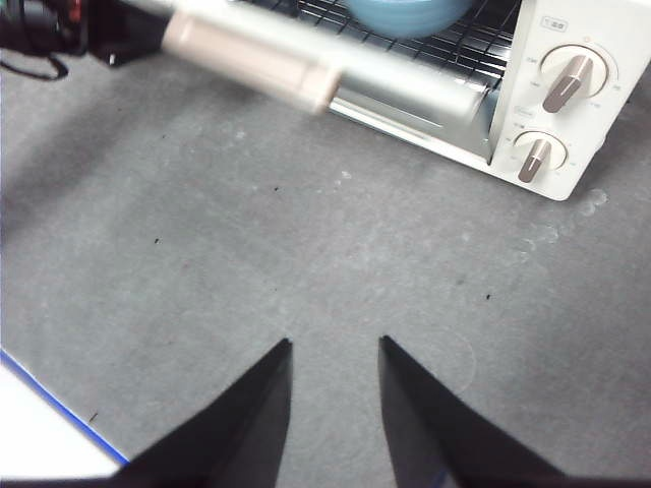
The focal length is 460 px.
Prompt: Looking down the gripper's axis, how far ahead of the tips is the oven at (570,133) (inches)?
Response: 7.9 inches.

Prompt: to point at the oven at (570,133) how must the gripper move in left right and up down
I need it in inches.
Response: 6.1 inches to the right, 1.2 inches up.

